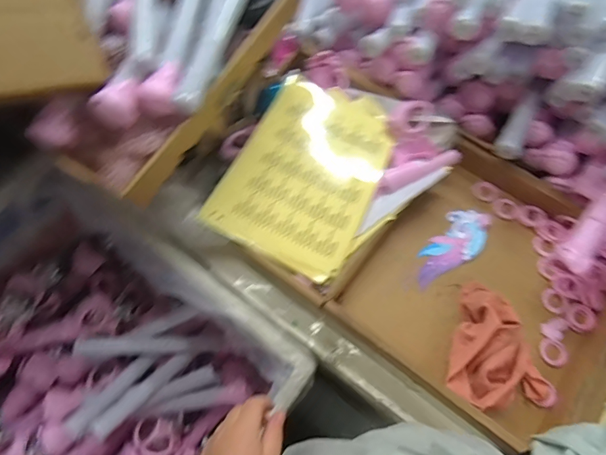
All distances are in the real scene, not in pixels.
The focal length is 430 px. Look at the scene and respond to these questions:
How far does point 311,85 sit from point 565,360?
596 millimetres

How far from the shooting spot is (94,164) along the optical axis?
0.569 m

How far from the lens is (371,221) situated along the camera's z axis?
2.239 feet

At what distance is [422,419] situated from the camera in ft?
1.953

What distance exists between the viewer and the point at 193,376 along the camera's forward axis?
0.794 meters

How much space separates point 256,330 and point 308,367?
0.092m

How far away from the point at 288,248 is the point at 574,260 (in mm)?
401

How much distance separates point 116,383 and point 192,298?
0.944ft

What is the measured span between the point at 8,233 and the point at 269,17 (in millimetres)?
615

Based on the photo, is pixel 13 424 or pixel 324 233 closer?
pixel 324 233

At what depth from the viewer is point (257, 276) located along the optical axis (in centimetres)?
68.0

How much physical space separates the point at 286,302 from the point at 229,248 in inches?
4.87

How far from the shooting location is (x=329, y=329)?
0.648 metres

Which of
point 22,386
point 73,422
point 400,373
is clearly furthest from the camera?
point 22,386

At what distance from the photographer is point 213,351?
825 mm

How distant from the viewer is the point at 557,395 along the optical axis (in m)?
0.600

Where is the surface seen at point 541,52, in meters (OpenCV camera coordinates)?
(0.337, -0.246, 0.601)

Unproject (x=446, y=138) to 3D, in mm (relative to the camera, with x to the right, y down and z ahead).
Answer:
(243, -151, 721)

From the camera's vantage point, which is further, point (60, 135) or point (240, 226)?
point (240, 226)

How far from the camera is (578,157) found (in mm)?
651

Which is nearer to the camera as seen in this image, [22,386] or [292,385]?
[292,385]

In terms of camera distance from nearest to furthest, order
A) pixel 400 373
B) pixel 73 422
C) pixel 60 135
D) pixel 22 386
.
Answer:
pixel 60 135 < pixel 400 373 < pixel 73 422 < pixel 22 386

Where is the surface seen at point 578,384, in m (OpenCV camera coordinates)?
(0.370, 0.211, 0.572)
